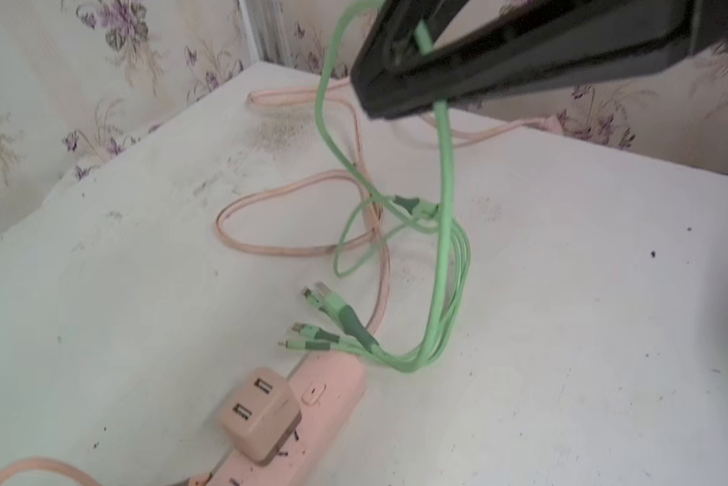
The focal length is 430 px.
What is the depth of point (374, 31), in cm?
12.2
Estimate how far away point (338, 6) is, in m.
0.65
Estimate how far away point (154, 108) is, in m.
0.62
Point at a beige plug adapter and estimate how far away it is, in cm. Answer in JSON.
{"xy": [260, 413], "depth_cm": 24.9}
